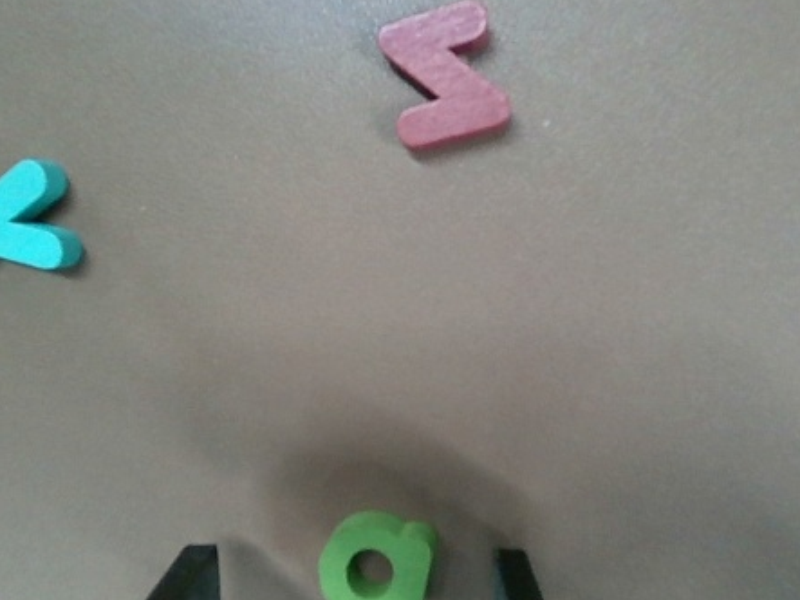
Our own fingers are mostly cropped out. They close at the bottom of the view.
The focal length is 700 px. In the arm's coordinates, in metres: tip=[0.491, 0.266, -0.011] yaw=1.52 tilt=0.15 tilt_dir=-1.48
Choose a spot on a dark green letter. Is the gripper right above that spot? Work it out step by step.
Dark green letter: pixel (378, 577)
Where the gripper would land: (359, 582)
Offset right in the image ≈ 0.005 m
Offset up in the image ≈ 0.003 m
Image right, in the arm's axes = (cos(yaw), sin(yaw)) = (cos(1.52), sin(1.52)) = (0.051, 0.999)
Image up, in the arm's axes = (-sin(yaw), cos(yaw)) = (-0.999, 0.051)
Move = offset right × image right + offset up × image up = 0.005 × (0.051, 0.999) + 0.003 × (-0.999, 0.051) = (-0.003, 0.005) m
Target = tip + move = (0.491, 0.266) + (-0.003, 0.005) = (0.488, 0.271) m
Length of the move = √((-0.003)² + 0.005²) = 0.006 m
Lined up (within 0.02 m)? 0.006 < 0.02, so yes
